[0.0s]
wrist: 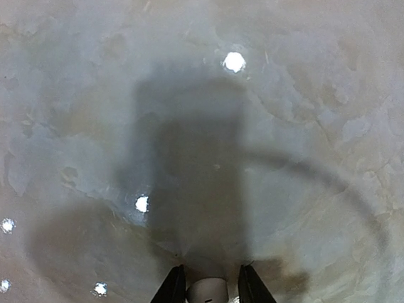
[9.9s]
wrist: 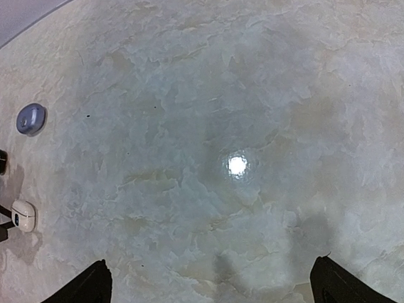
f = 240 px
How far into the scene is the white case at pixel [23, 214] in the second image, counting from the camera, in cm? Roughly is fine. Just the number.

29

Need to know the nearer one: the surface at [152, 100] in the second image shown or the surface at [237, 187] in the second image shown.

surface at [237, 187] in the second image shown

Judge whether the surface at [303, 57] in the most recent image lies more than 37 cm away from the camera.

Nope.

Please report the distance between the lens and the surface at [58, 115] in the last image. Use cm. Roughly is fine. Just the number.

33

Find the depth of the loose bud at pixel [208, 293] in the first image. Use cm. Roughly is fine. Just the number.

9

